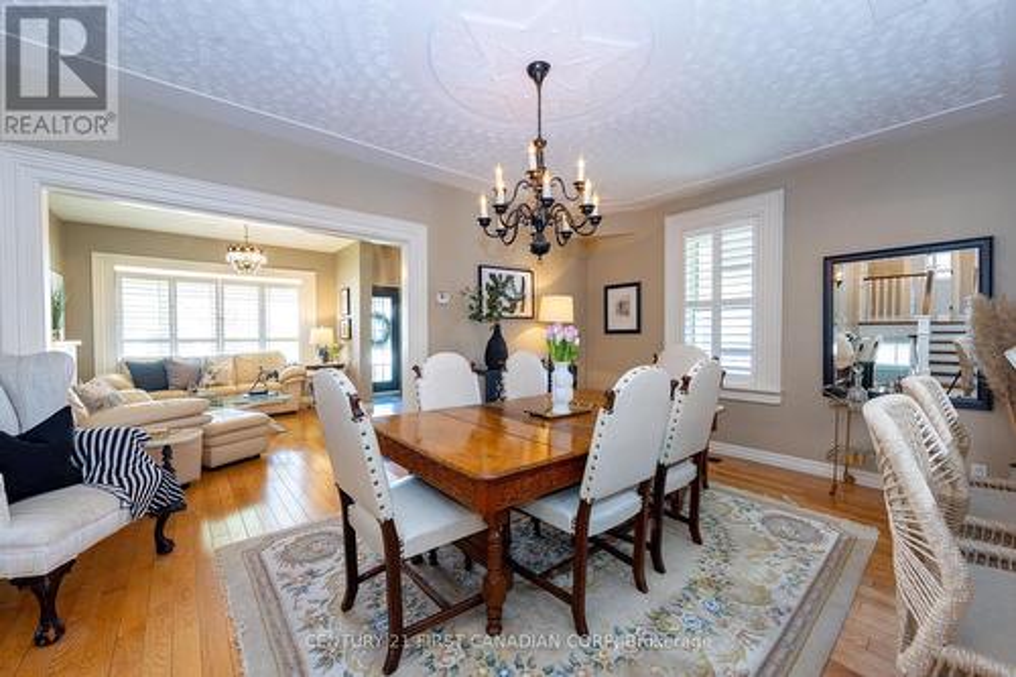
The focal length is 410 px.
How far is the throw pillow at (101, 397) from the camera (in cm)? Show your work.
Opposite edges: (79, 403), (120, 390)
Physical span ≈ 32.5 cm
Span in pixels = sqrt((120 - 79)^2 + (403 - 390)^2) = 43 px
Depth = focal length * physical span / span in pixels = 410 * 32.5 / 43 = 309.9 cm
